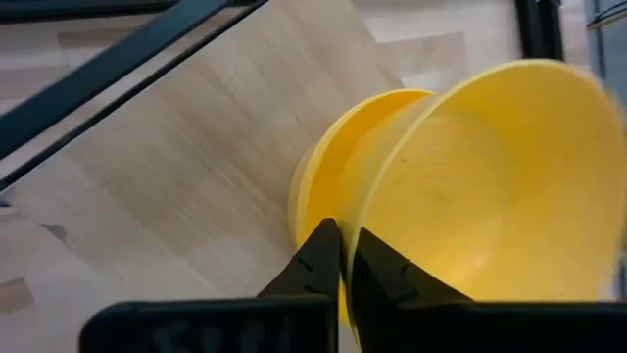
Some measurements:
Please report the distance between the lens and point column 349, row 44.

The depth is 0.242 metres.

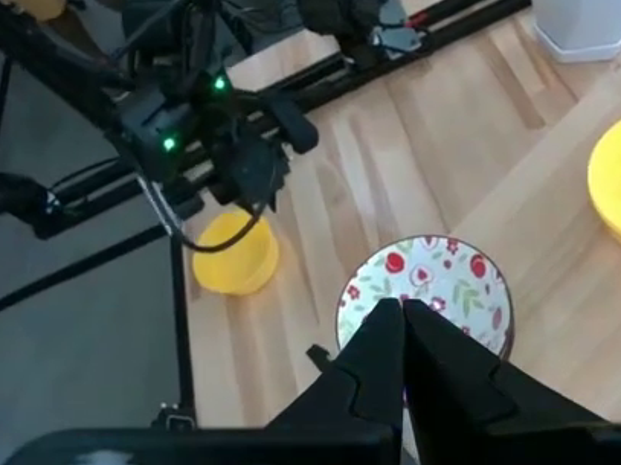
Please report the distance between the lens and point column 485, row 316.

The depth is 0.327 metres.

